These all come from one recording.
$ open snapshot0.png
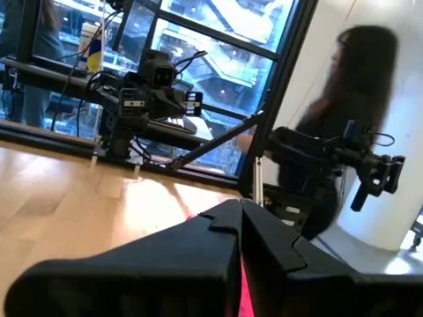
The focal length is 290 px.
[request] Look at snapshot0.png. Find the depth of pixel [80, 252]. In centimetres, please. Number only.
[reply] 37.5
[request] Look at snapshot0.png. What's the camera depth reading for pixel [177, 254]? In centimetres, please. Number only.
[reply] 5.7
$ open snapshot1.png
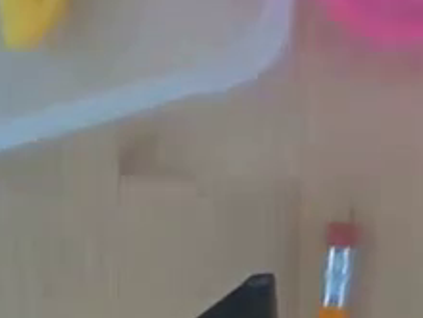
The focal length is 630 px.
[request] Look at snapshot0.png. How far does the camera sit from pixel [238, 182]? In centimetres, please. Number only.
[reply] 84.4
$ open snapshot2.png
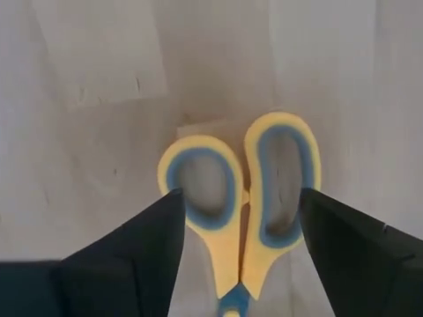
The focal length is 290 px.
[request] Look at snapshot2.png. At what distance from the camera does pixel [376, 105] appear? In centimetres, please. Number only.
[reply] 13.5
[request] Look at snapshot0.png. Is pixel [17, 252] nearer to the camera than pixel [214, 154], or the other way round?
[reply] pixel [17, 252]
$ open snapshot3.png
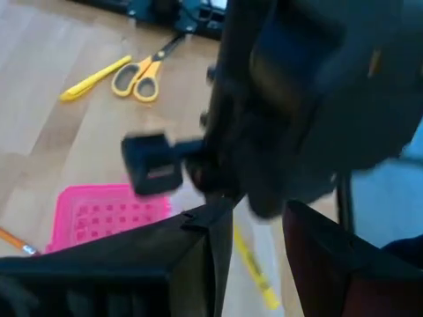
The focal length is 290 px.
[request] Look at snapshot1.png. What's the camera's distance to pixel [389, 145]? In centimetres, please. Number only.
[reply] 14.9
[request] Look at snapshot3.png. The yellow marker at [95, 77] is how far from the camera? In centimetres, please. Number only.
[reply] 46.7
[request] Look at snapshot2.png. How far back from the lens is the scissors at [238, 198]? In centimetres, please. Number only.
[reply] 13.7
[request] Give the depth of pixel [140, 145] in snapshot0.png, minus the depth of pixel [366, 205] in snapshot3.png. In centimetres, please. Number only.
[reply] -63.9
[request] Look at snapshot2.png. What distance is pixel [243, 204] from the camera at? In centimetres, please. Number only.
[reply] 13.7
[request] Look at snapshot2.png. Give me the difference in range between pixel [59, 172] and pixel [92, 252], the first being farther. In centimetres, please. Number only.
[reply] 7.5
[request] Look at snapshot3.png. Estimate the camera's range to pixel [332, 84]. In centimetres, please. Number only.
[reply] 10.7
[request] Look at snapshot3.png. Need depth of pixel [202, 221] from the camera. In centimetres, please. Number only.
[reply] 8.1
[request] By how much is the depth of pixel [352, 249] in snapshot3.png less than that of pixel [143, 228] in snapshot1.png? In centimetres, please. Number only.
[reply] 9.9
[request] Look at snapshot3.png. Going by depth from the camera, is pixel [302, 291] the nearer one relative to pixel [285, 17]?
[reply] Yes
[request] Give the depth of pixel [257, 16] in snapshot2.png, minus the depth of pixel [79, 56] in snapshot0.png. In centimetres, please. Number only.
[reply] -118.1
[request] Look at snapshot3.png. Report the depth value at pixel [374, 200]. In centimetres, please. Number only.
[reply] 147.0
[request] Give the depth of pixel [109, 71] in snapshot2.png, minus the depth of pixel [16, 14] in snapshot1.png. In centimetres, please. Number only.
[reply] -3.2
